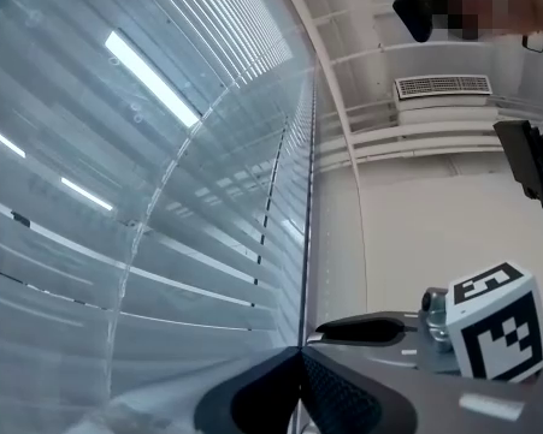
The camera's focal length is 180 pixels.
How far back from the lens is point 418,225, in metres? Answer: Approx. 1.40 m.
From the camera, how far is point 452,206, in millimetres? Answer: Approx. 1314 mm.
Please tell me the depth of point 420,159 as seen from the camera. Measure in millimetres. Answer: Approx. 1765 mm.
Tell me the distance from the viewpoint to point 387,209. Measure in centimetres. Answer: Approx. 165 cm.
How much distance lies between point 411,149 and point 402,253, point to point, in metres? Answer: Approx. 1.06 m.
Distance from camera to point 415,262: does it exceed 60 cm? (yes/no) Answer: Yes.
